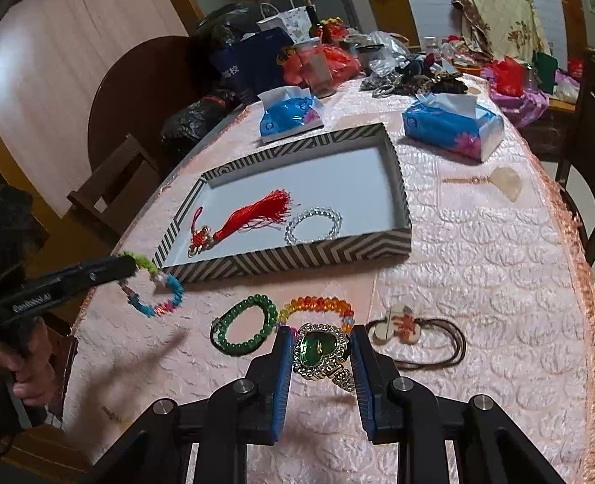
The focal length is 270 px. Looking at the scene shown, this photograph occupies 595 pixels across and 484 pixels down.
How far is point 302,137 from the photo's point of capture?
0.50 metres

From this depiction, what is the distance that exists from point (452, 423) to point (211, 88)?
5.097 ft

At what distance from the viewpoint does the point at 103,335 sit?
0.33m

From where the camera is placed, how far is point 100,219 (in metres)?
0.74

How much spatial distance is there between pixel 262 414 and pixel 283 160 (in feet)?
1.33

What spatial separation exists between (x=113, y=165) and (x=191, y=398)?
3.199 feet

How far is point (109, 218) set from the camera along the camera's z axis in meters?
0.77

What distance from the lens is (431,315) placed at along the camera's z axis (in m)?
0.19

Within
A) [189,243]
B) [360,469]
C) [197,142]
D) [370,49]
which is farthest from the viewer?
[197,142]

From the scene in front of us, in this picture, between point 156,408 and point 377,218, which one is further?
point 377,218

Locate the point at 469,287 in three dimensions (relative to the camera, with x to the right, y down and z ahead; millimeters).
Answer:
(144, 36, 188)

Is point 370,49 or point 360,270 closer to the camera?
point 360,270

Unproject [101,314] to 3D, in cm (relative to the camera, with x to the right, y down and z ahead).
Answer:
(-36.1, 12.0, 37.6)

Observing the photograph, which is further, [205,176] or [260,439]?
[205,176]

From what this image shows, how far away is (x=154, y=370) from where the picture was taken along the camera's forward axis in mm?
253

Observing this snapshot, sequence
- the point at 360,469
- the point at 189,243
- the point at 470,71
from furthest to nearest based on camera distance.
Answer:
the point at 470,71
the point at 189,243
the point at 360,469

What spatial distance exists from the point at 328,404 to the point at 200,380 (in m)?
0.13

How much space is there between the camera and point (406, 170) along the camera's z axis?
32.0 centimetres

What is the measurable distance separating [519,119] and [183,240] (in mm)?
1775

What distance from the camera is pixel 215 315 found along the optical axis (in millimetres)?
274

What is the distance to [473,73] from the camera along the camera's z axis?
117.2cm

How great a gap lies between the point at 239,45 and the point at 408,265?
90.9 centimetres

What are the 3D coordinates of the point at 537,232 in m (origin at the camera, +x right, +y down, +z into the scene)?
(0.240, -0.017, 0.189)
